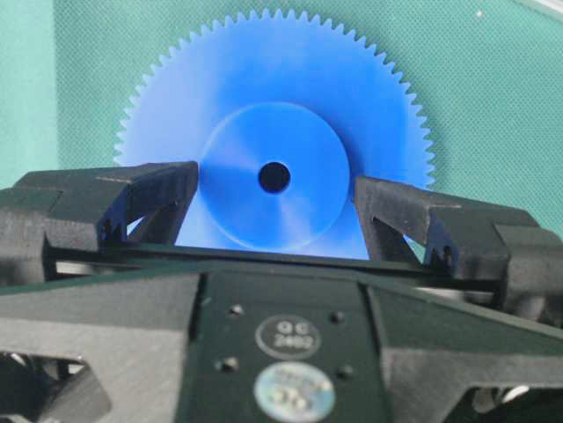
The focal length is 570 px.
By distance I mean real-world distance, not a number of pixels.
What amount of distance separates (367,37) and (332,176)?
0.048 m

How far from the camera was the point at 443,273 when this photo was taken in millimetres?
126

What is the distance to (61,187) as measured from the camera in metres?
0.129

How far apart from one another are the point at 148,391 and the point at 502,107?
157mm

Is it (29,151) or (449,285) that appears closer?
(449,285)

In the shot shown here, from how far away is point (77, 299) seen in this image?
0.093 meters

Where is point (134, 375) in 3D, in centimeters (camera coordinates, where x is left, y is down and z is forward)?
(2.2, 2.3, 8.6)

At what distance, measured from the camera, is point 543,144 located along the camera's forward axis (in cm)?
19.3

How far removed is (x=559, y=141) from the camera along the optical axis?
0.192 m

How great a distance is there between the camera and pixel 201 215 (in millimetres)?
196

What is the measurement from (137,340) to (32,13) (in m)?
0.158

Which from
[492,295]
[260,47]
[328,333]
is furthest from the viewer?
[260,47]

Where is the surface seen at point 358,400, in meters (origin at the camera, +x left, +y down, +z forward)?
(-0.011, 0.024, 0.075)

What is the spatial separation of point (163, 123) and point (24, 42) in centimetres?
6.0

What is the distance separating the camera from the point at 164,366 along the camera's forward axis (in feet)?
0.281

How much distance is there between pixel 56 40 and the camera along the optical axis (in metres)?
0.201

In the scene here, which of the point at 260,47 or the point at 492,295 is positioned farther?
the point at 260,47
